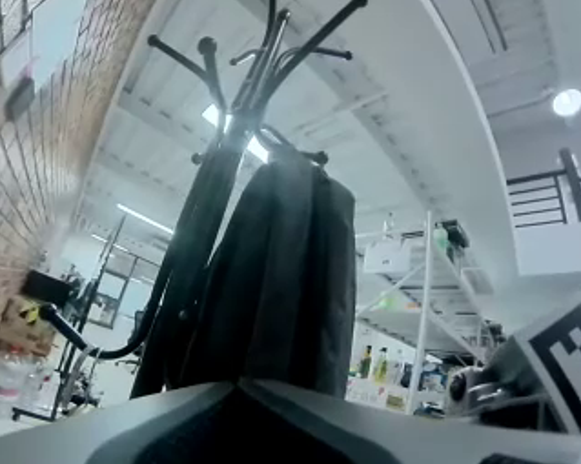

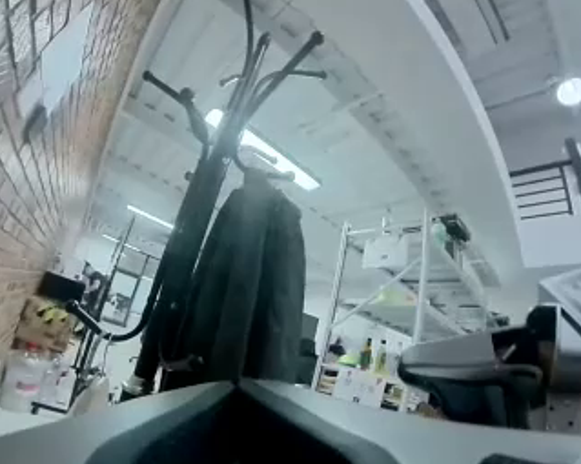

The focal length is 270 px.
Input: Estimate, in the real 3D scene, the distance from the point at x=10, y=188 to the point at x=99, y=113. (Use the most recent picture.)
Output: Roughly 1.01 m.
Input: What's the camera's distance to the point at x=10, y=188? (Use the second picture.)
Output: The point at x=10, y=188 sits about 0.51 m away.
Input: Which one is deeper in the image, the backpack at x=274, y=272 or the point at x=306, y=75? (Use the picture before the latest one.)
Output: The point at x=306, y=75, by depth.
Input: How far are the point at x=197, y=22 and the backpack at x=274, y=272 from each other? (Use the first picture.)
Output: I'd say 2.11 m.
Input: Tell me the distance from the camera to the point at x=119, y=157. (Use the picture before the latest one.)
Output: Around 3.15 m.
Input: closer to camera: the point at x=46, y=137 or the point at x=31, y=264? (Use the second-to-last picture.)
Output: The point at x=46, y=137 is in front.
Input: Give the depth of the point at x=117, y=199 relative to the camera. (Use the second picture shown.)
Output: Roughly 3.49 m from the viewpoint.
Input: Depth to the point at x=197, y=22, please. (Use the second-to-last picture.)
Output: Maybe 1.58 m.
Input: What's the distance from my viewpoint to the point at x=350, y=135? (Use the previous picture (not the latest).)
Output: Roughly 2.29 m.
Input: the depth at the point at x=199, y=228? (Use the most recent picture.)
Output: Estimated at 0.39 m.
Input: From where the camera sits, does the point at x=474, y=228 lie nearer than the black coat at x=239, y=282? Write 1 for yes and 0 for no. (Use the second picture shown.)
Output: 0
